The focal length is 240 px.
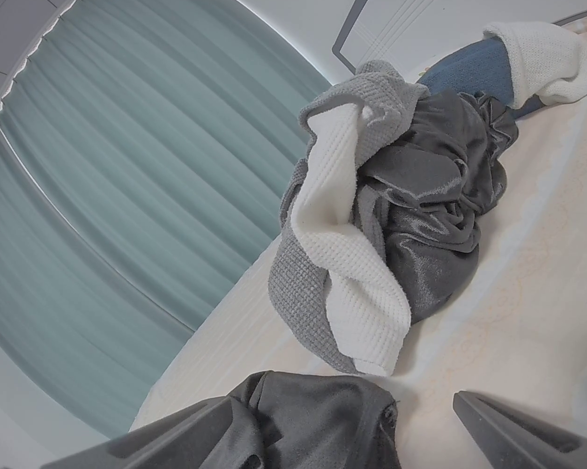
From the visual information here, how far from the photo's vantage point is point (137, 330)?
1459 mm

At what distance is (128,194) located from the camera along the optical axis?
1377mm

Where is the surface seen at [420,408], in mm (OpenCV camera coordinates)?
(55, 77, 81)

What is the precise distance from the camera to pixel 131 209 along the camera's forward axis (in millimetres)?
1389

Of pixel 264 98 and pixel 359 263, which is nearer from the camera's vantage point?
pixel 359 263

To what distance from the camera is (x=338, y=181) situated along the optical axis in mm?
124

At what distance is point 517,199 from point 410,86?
4.84 inches

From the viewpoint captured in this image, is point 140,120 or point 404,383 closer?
point 404,383

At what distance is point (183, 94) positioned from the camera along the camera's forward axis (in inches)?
52.64

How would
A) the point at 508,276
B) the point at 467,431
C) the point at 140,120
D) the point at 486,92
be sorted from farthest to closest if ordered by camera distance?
the point at 140,120 → the point at 486,92 → the point at 508,276 → the point at 467,431

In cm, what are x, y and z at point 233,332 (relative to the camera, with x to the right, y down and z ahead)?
(-12.3, 18.9, 45.6)

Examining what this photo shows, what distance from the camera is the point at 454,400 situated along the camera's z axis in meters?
0.069

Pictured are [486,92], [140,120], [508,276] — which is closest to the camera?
[508,276]

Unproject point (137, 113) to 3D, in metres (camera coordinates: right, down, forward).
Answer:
(-0.943, -0.748, 1.316)

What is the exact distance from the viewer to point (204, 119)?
1.374 meters

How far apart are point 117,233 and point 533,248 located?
1793 millimetres

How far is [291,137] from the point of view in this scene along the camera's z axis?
4.713 ft

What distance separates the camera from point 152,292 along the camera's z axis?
1.448m

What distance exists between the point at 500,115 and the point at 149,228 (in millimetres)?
1634

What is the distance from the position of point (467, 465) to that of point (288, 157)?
4.920 feet

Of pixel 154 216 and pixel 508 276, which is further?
pixel 154 216

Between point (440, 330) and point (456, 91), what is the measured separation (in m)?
0.234

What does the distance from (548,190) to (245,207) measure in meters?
1.417
